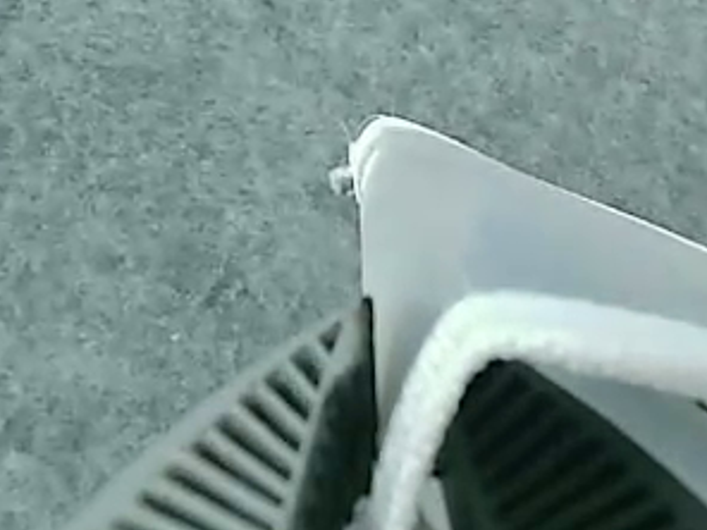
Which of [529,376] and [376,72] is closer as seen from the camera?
[529,376]

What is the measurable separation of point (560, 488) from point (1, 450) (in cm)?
19.0

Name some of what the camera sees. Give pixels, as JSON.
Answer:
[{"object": "pouch", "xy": [689, 335]}]

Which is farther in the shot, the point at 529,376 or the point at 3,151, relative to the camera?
the point at 3,151

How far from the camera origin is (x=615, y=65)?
0.962ft

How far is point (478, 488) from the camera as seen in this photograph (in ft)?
0.338

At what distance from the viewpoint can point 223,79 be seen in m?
0.282

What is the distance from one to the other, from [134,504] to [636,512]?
0.045 m

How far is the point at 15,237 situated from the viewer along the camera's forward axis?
270mm

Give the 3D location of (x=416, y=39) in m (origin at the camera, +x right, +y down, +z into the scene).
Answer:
(0.017, -0.061, 0.289)

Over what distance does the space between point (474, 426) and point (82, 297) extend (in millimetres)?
175

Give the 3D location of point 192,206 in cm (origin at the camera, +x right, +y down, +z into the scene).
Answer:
(-4.0, -1.5, 27.5)

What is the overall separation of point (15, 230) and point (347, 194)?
0.079 metres

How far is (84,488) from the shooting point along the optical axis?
0.261 meters

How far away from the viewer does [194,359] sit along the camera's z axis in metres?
0.268

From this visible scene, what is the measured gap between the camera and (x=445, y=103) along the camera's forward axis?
28.7 centimetres

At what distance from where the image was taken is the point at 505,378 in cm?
11.6
